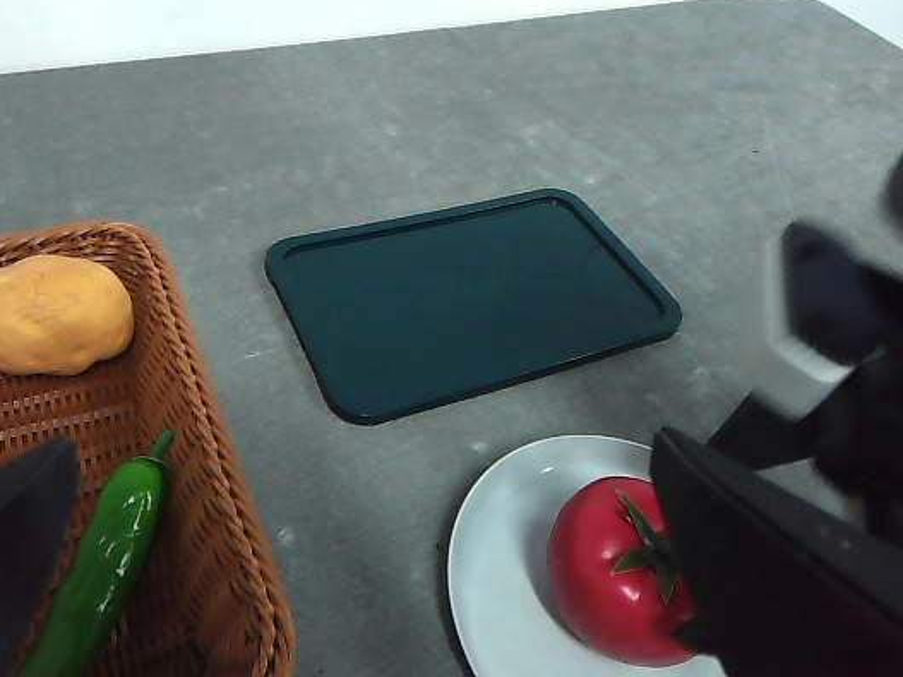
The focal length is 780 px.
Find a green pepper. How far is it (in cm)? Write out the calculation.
Position in the image: (112, 549)
Opposite edges: (77, 545), (139, 573)
Apparent size = √((139 - 77)² + (573 - 545)²) = 68 px
Real size ≈ 3.1 cm
Distance = focal length × real size / apparent size = 780 × 3.1 / 68 = 35.6 cm
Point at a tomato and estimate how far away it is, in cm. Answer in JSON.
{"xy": [619, 612], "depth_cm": 35.0}
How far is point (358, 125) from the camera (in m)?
0.693
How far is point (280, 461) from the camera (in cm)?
43.4
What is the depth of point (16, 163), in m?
0.597
